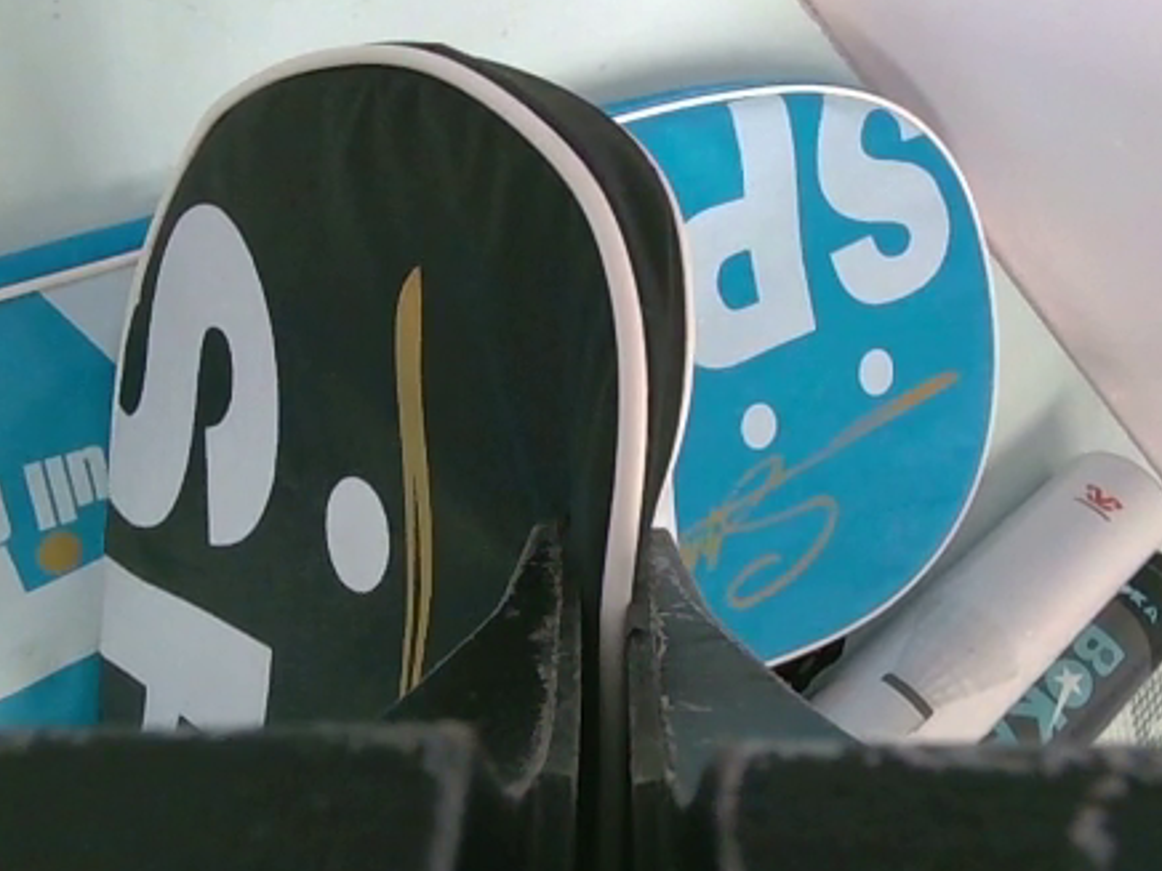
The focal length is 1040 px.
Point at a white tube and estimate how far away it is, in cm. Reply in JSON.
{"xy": [984, 627], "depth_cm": 48.2}
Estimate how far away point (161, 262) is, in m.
0.227
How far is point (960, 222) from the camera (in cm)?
48.5
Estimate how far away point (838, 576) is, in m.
0.462
